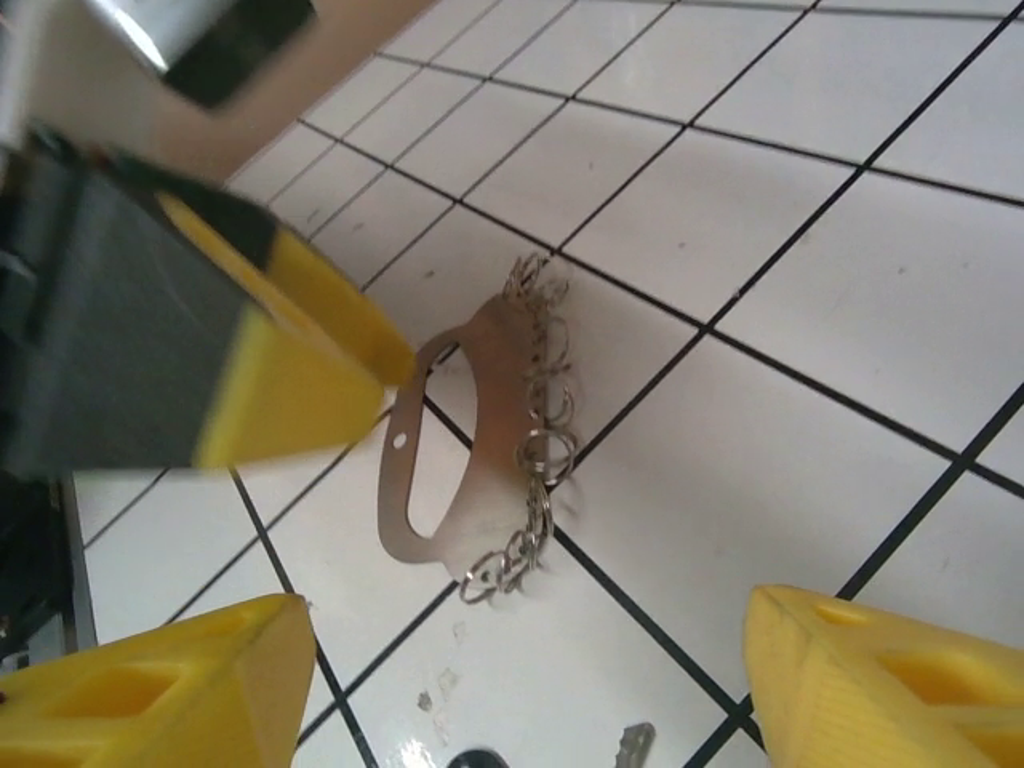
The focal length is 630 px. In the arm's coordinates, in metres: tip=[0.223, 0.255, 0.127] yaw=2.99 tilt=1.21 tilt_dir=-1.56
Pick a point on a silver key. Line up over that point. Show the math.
Silver key: pixel (637, 736)
Where the gripper would land: (695, 765)
Gap right in the image: about -0.016 m
Gap up in the image: about 0.009 m
Image right, in the arm's axes = (cos(yaw), sin(yaw)) = (cos(2.99), sin(2.99)) = (-0.989, 0.151)
Image up, in the arm's axes = (-sin(yaw), cos(yaw)) = (-0.151, -0.989)
Move = gap right * image right + gap up * image up = -0.016 * (-0.989, 0.151) + 0.009 * (-0.151, -0.989) = (0.014, -0.011) m
New position = tip + move = (0.223, 0.255) + (0.014, -0.011) = (0.237, 0.244) m
Distance to move = sqrt(0.014^2 + (-0.011)^2) = 0.018 m
Lined up before the move (within 0.02 m)? 0.018 < 0.02, so yes
